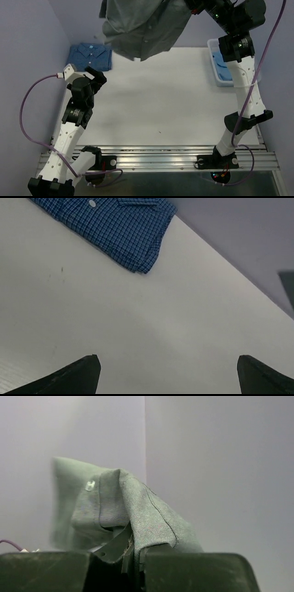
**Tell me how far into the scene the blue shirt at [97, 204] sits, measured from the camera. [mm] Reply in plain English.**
450 mm from the camera.

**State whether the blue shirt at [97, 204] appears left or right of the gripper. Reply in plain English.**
Left, I think.

